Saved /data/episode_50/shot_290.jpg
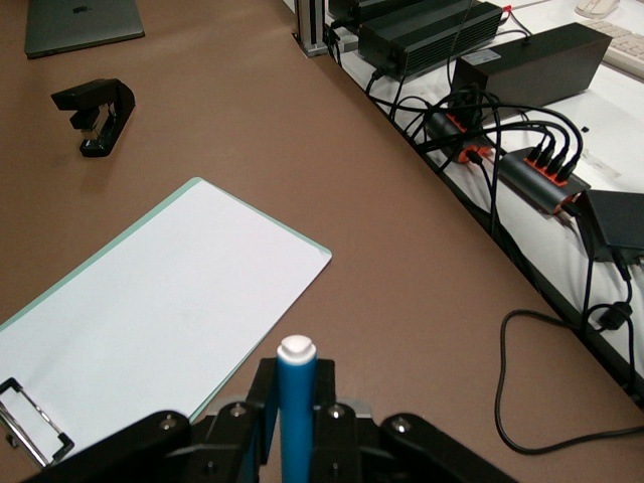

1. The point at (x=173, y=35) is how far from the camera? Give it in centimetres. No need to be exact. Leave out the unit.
76
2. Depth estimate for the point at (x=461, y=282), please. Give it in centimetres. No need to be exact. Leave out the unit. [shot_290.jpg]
41
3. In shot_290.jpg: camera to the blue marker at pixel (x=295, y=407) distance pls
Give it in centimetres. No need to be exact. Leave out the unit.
15
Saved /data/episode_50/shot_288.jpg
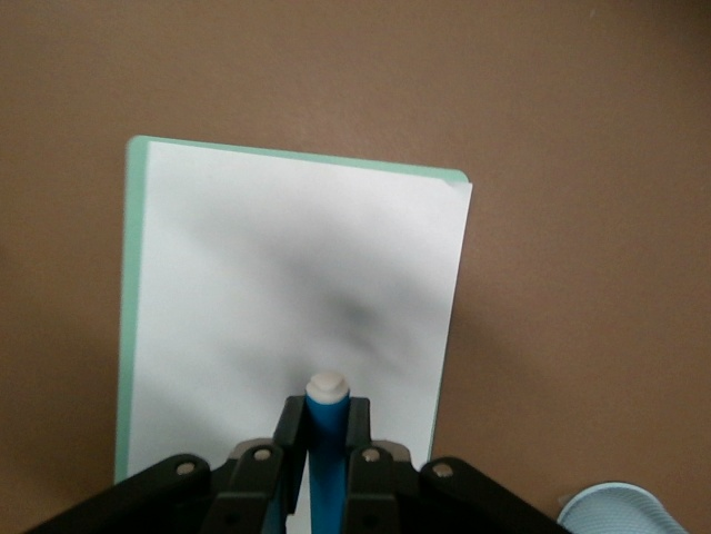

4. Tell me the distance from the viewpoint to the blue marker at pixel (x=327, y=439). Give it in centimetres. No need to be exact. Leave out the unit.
15
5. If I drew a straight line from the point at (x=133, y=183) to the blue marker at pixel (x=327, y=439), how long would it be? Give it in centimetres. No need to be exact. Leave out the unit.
22
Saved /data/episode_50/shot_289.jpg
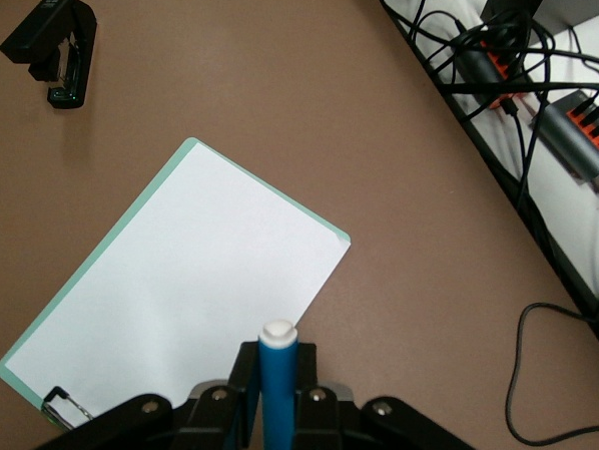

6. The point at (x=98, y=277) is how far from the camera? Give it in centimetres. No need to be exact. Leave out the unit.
41
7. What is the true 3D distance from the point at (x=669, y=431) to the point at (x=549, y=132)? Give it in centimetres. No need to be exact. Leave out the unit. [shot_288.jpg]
22
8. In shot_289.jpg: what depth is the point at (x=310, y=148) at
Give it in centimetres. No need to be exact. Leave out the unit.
44
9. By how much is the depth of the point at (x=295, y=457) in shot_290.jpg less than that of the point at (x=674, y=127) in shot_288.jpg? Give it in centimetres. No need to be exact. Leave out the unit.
12
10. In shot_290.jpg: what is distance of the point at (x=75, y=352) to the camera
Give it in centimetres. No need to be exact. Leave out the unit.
36
